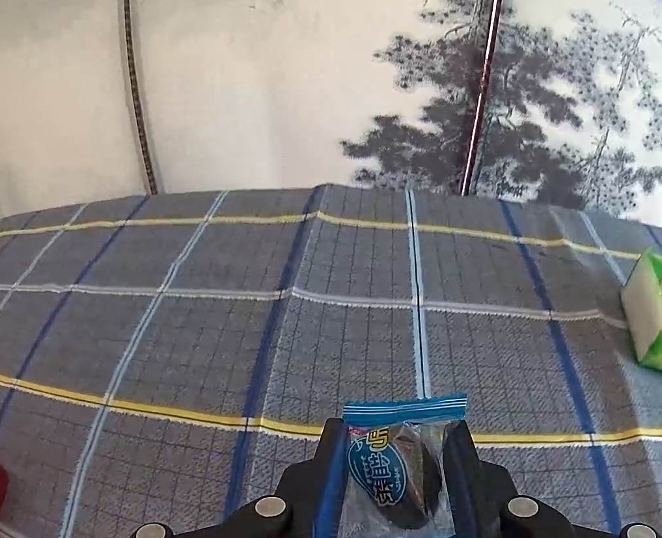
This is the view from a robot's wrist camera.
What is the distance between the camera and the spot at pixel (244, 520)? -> Around 7.0 centimetres
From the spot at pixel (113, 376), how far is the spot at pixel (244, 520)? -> Around 22.4 centimetres
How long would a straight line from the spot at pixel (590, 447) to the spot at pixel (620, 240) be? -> Around 29.1 centimetres
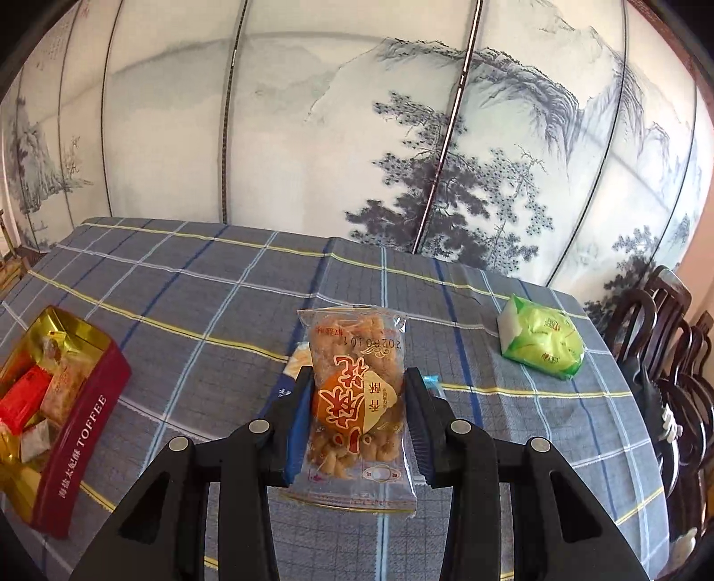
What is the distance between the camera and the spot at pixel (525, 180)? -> Around 53.6 centimetres
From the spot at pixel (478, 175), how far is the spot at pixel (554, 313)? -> Around 36.5 centimetres
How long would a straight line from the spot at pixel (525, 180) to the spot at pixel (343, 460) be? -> Around 70.7 centimetres
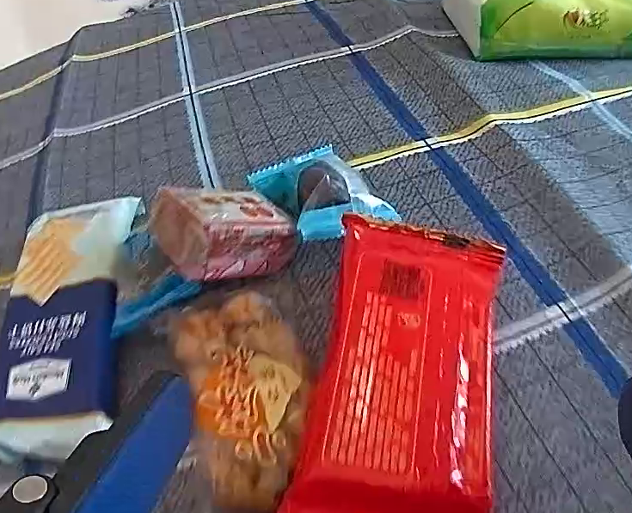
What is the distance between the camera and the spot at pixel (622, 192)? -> Around 21.5 centimetres
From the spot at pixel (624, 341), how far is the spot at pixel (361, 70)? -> Around 21.8 centimetres
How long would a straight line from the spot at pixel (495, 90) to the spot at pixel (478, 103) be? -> Around 1.7 centimetres
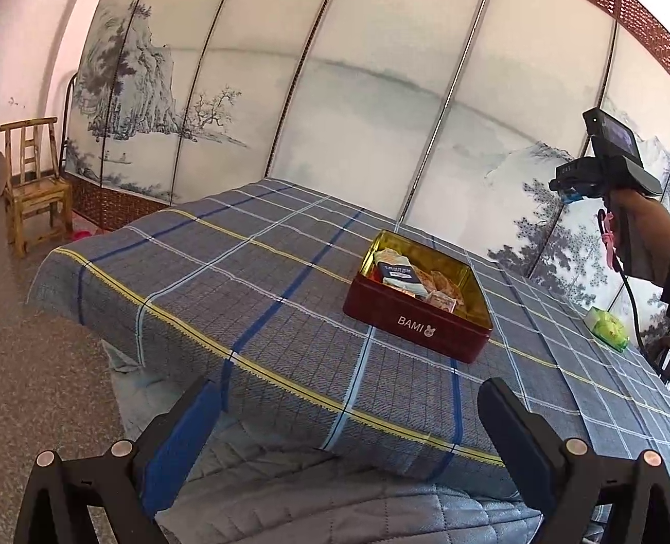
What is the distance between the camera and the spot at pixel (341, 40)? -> Around 85.5 centimetres
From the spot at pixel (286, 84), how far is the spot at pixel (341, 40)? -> Around 24.5 centimetres
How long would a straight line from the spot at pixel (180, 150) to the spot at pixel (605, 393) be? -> Around 160.1 centimetres
